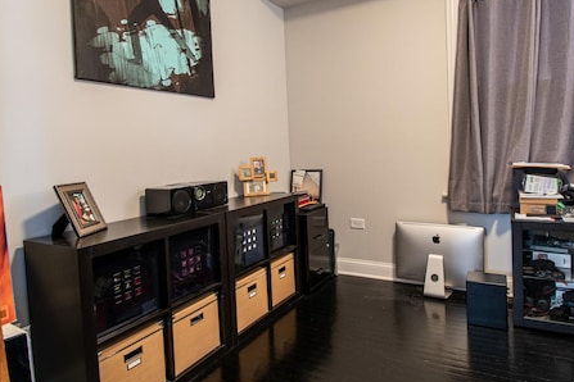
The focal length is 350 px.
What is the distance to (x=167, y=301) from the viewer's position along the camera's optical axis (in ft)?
6.21

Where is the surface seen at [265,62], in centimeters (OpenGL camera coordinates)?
(-19, 121, -321)

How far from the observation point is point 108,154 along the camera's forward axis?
206 centimetres

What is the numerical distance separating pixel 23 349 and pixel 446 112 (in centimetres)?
289

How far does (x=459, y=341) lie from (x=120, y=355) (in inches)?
72.4

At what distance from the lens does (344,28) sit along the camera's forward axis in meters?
3.10

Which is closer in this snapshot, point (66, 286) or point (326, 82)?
point (66, 286)

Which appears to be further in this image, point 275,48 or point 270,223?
point 275,48

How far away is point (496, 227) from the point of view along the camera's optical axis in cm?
268

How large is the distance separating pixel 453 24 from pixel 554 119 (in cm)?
106

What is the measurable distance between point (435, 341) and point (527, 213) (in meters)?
1.02

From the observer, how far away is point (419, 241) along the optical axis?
2880mm

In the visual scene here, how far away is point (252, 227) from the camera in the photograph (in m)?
2.49

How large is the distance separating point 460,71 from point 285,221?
1837 mm

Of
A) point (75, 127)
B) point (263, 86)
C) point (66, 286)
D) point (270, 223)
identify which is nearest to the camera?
point (66, 286)

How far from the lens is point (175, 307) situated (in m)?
1.93

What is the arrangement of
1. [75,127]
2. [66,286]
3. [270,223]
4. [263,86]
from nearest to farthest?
[66,286], [75,127], [270,223], [263,86]

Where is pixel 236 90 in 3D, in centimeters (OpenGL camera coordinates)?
(-40, 84, -290)

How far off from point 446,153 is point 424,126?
0.96 feet

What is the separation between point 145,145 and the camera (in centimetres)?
224

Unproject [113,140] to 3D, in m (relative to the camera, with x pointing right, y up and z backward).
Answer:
(-0.97, 0.30, -2.07)

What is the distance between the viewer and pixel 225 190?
2.41 meters

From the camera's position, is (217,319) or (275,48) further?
(275,48)
